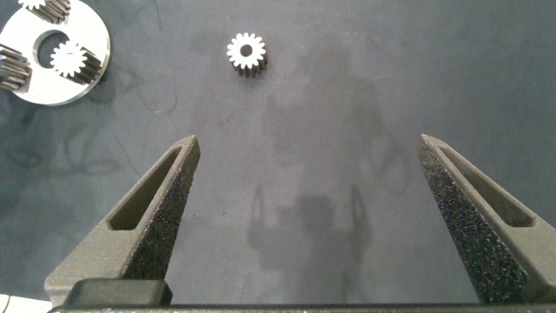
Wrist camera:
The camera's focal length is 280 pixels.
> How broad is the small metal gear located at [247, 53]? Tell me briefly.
4.1 cm, roughly.
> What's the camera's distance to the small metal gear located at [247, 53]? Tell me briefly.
31.9 cm.
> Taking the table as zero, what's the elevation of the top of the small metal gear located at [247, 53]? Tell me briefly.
It reaches 2.7 cm.
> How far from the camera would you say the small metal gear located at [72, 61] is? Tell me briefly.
Roughly 31.0 cm from the viewpoint.
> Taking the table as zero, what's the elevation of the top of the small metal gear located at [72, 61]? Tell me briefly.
Its top is 3.5 cm up.
